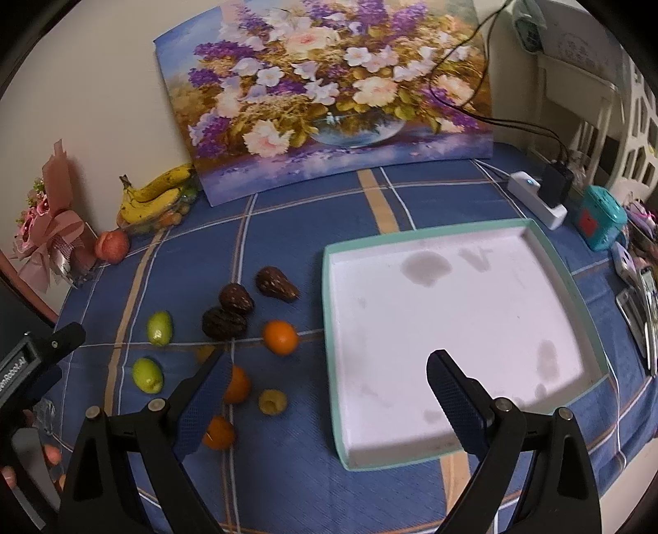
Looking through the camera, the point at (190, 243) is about 40 centimeters away.
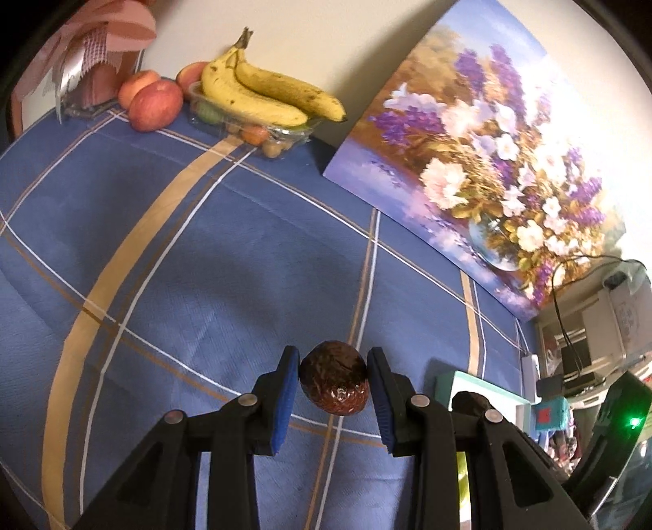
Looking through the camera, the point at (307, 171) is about 32 centimeters away.
